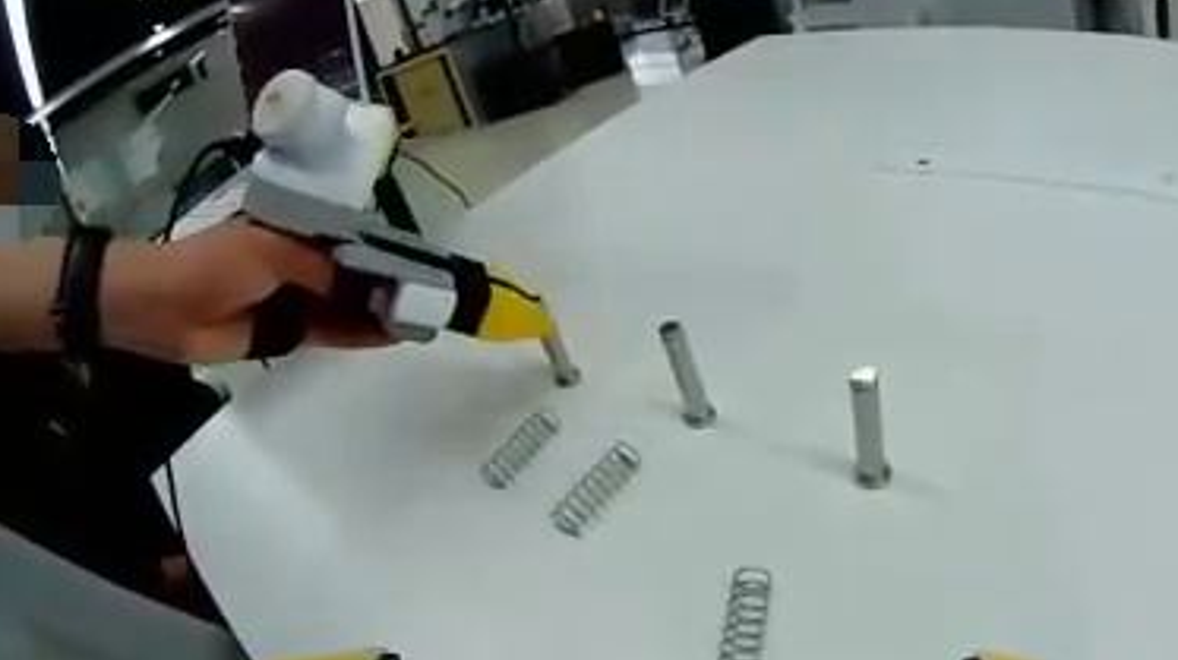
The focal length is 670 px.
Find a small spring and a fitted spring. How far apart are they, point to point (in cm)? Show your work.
Small spring: at (589, 497), depth ≈ 32.6 cm
Fitted spring: at (743, 639), depth ≈ 24.1 cm
Offset across the image ≈ 7.9 cm
Depth offset = 32.6 − 24.1 = 8.5 cm
Distance = √(offset across the image² + depth offset²) = √(7.9² + 8.5²) = 11.6 cm
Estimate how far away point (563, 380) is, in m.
0.404
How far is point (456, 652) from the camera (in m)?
0.269
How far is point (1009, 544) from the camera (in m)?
0.237
